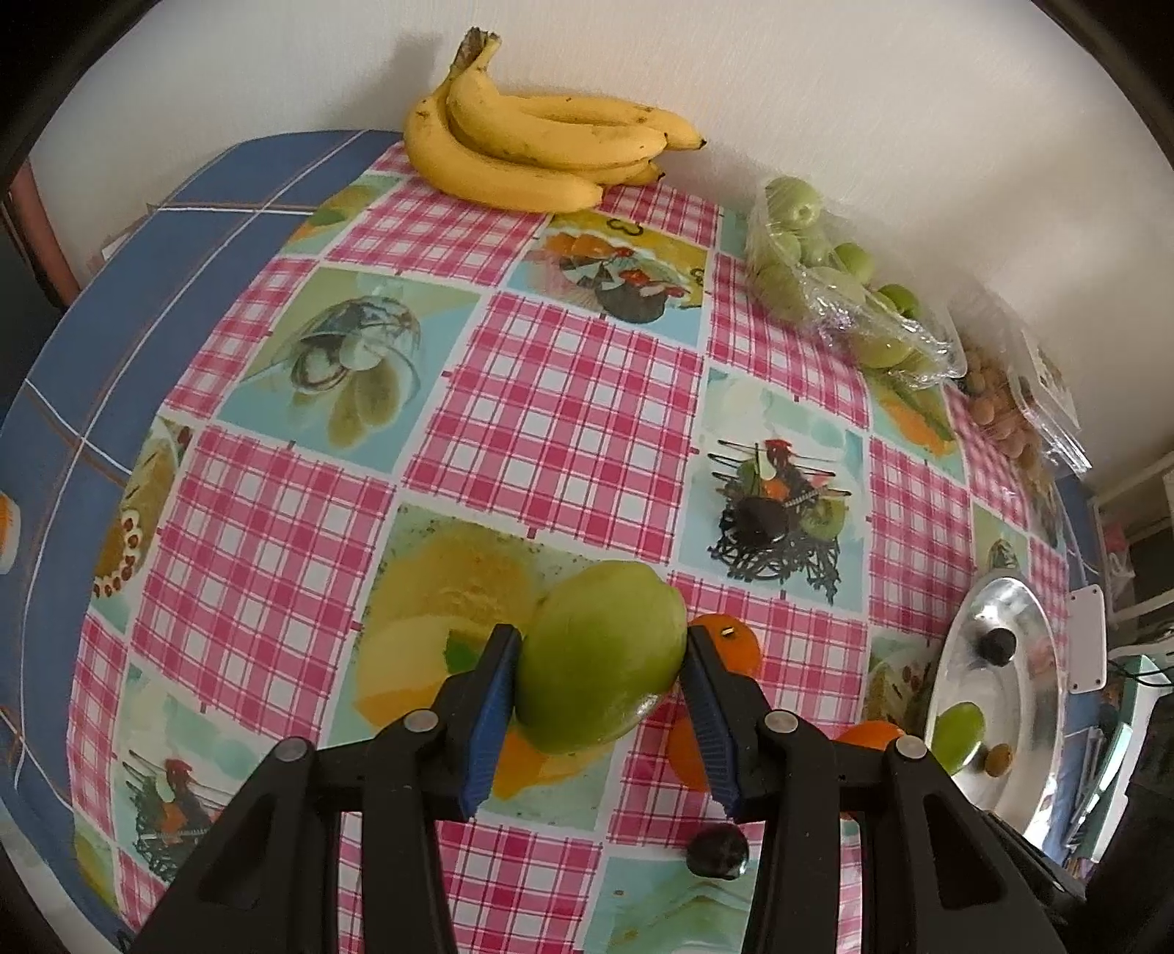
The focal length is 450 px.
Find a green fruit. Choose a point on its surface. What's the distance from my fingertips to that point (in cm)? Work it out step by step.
Where the fingertips would meet: pixel (594, 634), depth ≈ 13.1 cm
Green fruit: pixel (601, 657), depth ≈ 9.5 cm
Ahead = object depth − fingertip depth = 9.5 − 13.1 = -3.6 cm
Right of the fingertips ≈ 0.2 cm
Down from the fingertips ≈ -0.4 cm
Distance = √(ahead² + right² + down²) = √((-3.6)² + 0.2² + (-0.4)²) = 3.6 cm
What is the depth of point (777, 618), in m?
0.197
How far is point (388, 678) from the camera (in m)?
0.154
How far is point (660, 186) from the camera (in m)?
0.303
